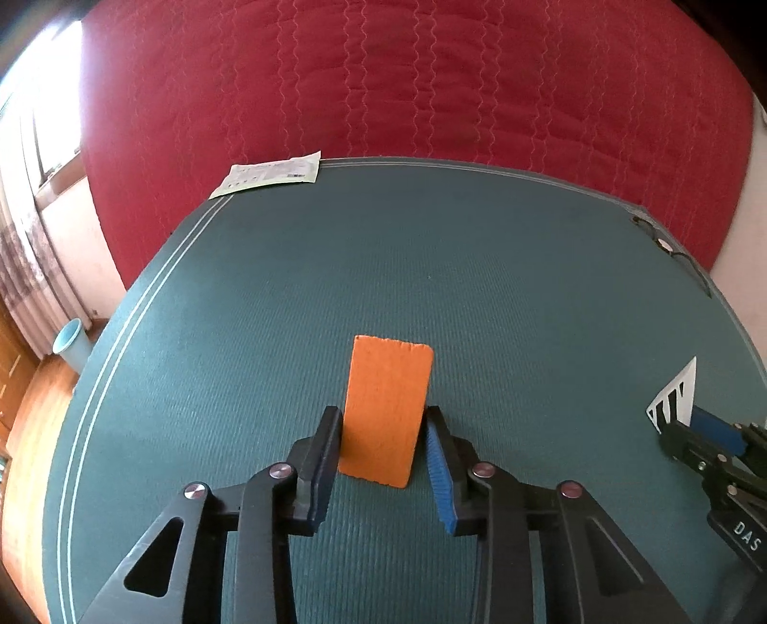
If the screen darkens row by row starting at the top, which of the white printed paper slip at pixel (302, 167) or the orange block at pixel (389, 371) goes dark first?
the white printed paper slip
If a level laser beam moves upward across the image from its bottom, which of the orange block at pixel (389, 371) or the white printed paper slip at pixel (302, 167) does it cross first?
the orange block
